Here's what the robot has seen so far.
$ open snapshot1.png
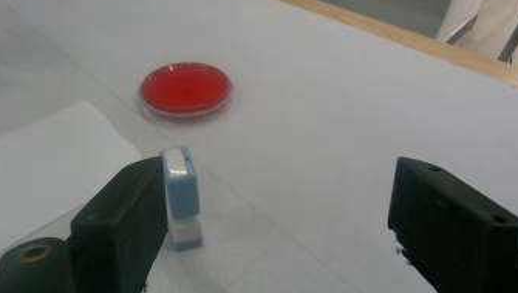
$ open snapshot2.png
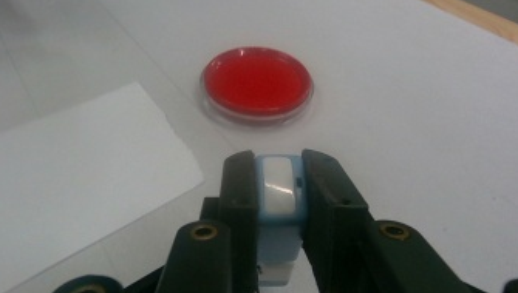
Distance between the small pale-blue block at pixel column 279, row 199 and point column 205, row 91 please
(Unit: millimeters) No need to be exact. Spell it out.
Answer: one hundred fifty-five millimetres
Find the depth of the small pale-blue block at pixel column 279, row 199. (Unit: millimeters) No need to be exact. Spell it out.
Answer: ninety millimetres
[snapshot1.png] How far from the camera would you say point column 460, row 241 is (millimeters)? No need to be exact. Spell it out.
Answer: seventy-three millimetres
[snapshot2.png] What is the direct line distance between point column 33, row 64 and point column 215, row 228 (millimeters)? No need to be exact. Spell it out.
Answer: two hundred sixty-two millimetres
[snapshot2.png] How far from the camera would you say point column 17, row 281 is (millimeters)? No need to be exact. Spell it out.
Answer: one hundred forty-six millimetres
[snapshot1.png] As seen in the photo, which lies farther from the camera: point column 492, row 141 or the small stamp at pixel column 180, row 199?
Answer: point column 492, row 141
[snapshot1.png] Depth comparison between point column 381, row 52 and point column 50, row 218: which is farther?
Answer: point column 381, row 52
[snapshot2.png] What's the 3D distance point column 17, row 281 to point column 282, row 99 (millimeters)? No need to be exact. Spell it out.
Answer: one hundred seventy-six millimetres
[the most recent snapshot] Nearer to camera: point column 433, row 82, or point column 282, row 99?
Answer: point column 282, row 99
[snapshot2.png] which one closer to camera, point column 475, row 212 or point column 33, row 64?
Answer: point column 475, row 212
